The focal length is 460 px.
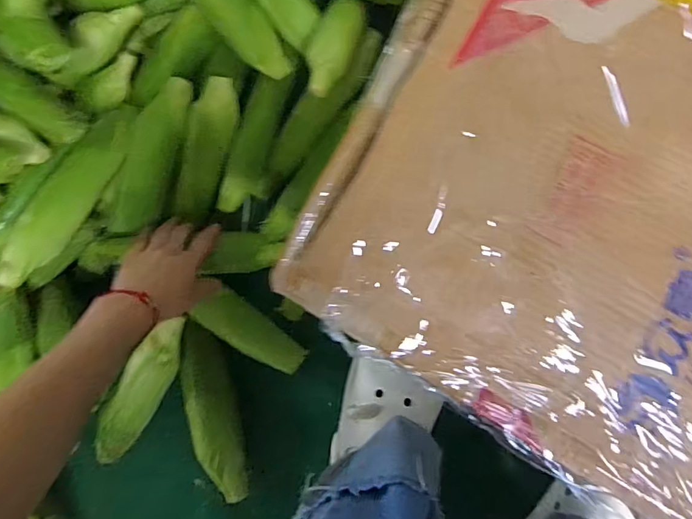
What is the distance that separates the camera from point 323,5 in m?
0.564

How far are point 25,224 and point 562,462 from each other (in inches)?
23.09

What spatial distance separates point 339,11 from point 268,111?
0.162 m

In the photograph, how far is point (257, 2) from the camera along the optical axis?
562 millimetres

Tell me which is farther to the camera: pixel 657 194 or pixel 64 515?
pixel 64 515

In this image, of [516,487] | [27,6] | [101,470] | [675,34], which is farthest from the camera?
[101,470]

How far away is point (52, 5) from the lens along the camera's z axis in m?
0.485

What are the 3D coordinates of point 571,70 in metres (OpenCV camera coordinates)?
(0.164, -0.137, 0.304)

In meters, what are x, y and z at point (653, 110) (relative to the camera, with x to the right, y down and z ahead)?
(0.219, -0.106, 0.294)

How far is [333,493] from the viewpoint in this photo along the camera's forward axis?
14.91 inches

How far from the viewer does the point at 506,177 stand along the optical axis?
0.312 metres

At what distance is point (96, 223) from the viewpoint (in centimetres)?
60.3

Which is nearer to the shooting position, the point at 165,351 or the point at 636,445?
the point at 636,445

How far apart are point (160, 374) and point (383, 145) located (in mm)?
438

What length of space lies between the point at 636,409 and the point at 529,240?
0.425 ft

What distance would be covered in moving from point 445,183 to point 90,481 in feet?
2.177

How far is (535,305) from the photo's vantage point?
309 mm

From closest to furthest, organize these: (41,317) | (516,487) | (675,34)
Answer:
1. (675,34)
2. (516,487)
3. (41,317)

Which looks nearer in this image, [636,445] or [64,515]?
[636,445]

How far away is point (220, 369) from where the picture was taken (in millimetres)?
635

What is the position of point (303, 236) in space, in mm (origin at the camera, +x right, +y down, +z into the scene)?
(-30, -20, 355)

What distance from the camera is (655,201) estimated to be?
295 millimetres

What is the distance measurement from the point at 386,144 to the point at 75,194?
0.426 meters
